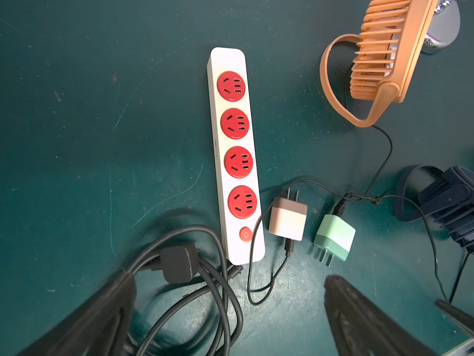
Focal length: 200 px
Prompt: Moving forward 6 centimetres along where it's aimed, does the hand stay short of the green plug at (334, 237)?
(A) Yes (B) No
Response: (A) Yes

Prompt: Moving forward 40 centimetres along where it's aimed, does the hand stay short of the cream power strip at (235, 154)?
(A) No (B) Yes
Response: (A) No

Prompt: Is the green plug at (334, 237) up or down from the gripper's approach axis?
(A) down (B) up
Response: (A) down

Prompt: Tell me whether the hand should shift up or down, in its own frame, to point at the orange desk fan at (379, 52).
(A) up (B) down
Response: (A) up

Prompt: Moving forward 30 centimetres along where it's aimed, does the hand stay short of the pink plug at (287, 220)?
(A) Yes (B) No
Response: (B) No

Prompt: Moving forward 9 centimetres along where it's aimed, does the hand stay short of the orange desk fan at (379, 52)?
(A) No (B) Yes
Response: (B) Yes

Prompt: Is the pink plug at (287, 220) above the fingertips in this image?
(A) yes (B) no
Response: (A) yes

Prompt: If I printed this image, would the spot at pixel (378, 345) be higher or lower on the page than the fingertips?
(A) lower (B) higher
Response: (A) lower

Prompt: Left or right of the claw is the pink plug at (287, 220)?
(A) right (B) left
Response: (A) right

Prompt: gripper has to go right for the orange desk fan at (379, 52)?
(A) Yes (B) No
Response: (A) Yes

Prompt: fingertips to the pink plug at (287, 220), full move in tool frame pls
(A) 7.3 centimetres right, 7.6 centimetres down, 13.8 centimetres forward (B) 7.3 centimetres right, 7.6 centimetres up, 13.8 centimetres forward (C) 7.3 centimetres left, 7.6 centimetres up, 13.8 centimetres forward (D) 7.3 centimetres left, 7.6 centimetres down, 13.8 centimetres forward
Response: (A) 7.3 centimetres right, 7.6 centimetres down, 13.8 centimetres forward

